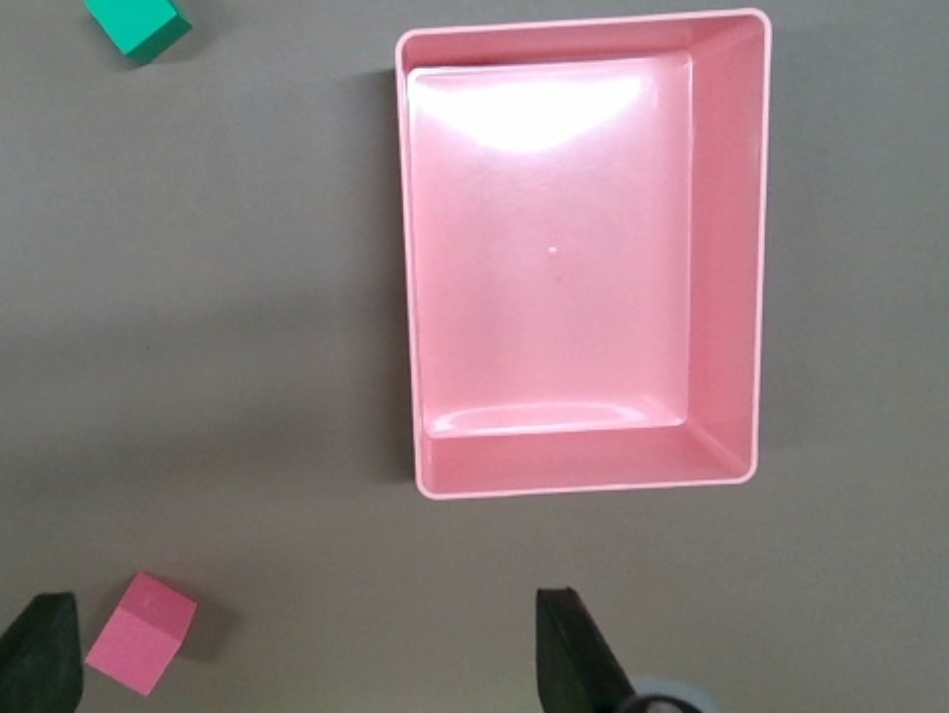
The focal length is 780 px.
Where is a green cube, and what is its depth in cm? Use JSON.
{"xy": [129, 5], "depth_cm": 54.2}
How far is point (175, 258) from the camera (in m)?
0.627
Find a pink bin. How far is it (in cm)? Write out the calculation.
Pixel: (584, 155)
Opposite edges: (408, 263), (763, 246)
Apparent span = sqrt((763 - 408)^2 + (263 - 246)^2) = 355 px
Physical span: about 25.5 cm
Distance = focal length * physical span / apparent span = 780 * 25.5 / 355 = 56.0 cm
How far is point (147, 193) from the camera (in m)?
0.618
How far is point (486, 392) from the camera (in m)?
0.642
